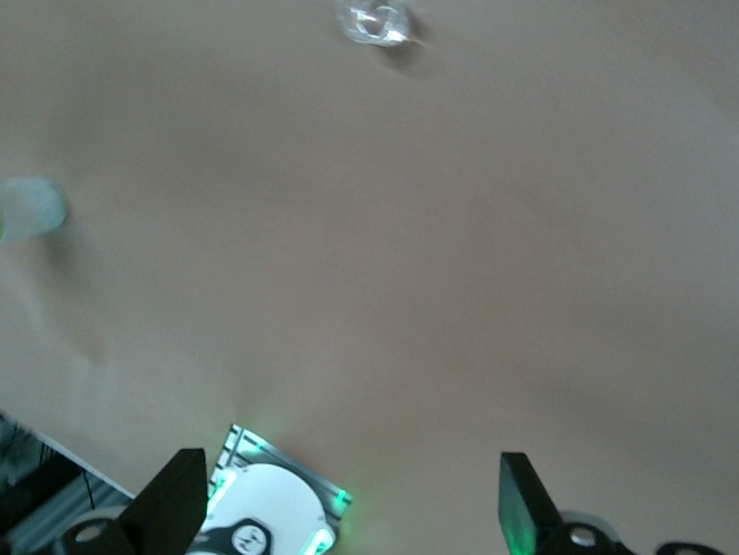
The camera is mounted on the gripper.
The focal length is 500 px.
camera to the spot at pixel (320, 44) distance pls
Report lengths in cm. Maybe 50.0 centimeters.
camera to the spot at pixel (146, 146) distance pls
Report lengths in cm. Maybe 60.7 centimeters.
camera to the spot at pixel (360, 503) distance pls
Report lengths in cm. Maybe 67.8 centimeters.
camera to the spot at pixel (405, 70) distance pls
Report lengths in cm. Maybe 48.0 centimeters.
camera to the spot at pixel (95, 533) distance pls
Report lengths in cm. Maybe 10.5 centimeters.
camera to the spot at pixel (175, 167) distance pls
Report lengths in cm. Maybe 60.3 centimeters.
